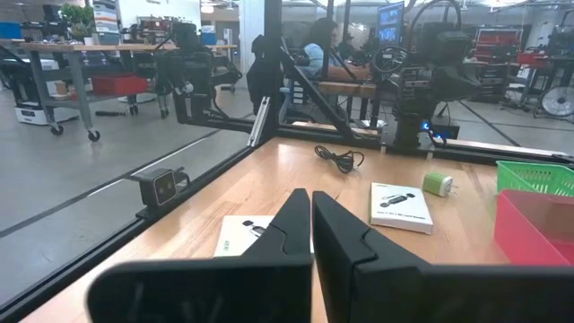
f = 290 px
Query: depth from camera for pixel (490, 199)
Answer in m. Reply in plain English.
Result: The camera is 0.5 m from pixel (490, 199).
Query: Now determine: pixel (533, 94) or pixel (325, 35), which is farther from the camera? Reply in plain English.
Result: pixel (533, 94)
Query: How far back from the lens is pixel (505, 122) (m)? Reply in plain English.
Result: 3.8 m, roughly.
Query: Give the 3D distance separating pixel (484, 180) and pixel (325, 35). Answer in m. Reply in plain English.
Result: It's about 1.7 m.
